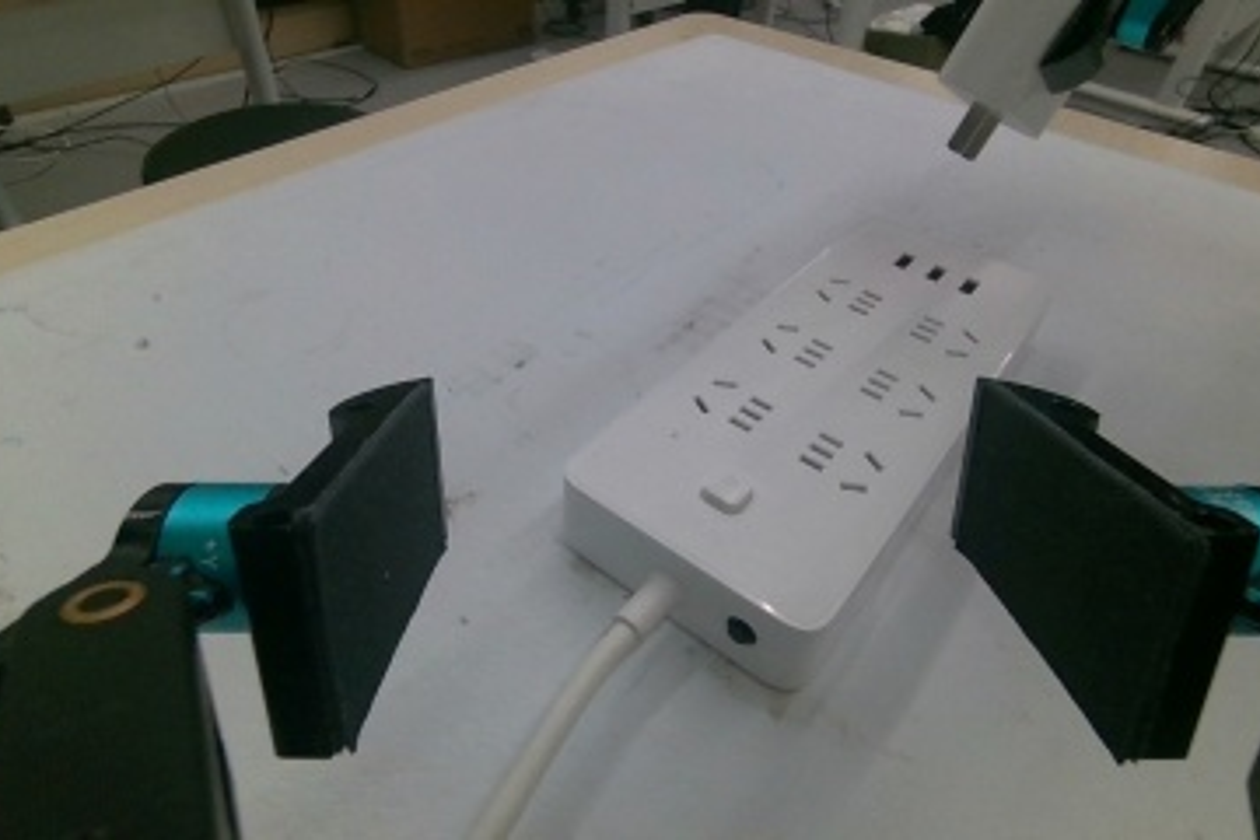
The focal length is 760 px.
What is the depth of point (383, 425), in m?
0.089
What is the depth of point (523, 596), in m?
0.221
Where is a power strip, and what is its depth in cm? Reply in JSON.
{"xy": [750, 484], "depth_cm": 21.4}
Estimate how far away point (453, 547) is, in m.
0.234
